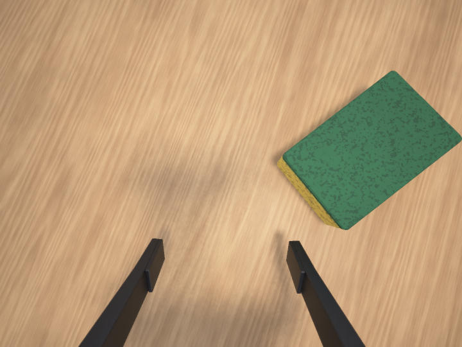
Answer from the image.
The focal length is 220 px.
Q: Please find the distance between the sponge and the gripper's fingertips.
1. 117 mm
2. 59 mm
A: 1
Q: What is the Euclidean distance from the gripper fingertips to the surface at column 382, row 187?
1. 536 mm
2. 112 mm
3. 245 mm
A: 2
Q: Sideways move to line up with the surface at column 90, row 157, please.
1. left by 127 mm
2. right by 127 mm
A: 1
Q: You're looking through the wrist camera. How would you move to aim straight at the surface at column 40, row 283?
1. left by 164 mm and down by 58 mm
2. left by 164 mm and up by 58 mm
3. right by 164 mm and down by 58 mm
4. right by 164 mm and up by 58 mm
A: 1
